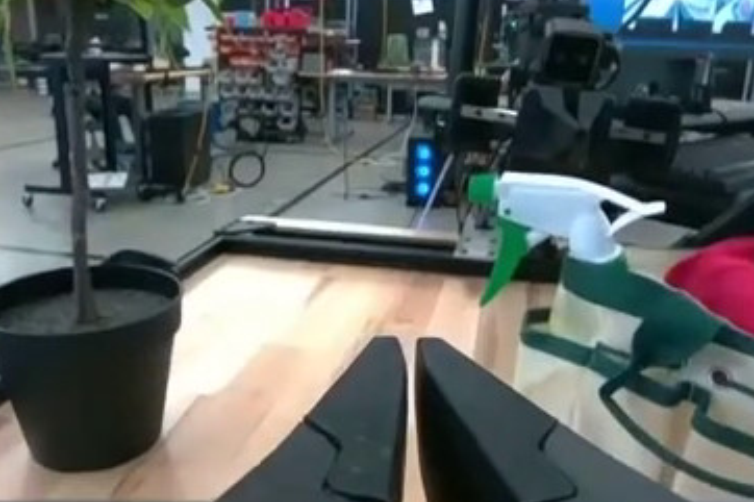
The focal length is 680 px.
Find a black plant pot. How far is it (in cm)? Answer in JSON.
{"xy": [82, 378], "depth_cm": 38.0}
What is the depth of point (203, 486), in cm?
37.6
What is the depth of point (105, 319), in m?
0.40
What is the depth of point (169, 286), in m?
0.43
